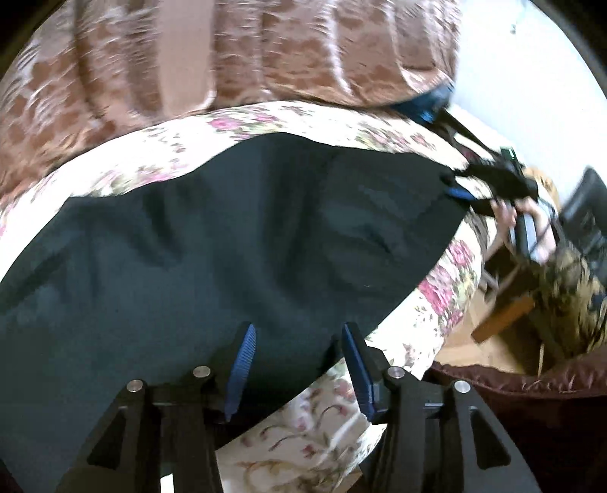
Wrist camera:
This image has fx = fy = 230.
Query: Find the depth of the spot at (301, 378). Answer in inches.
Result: 5.4
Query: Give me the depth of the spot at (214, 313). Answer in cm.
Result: 14.4
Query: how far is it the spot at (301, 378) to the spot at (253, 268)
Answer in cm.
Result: 8.1
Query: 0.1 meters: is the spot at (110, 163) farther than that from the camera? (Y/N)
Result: Y
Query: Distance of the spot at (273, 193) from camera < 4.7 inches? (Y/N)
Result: N
